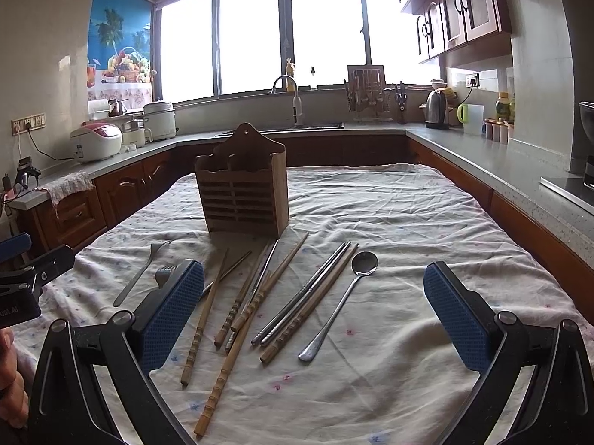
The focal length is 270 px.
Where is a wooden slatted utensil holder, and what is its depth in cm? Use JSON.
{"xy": [243, 178], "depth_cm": 40.8}
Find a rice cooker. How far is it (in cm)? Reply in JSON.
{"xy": [95, 141], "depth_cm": 107.7}
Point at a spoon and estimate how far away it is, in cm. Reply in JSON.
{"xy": [365, 261], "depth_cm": 33.6}
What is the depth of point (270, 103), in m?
1.974
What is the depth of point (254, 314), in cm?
26.1
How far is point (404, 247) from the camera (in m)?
0.367
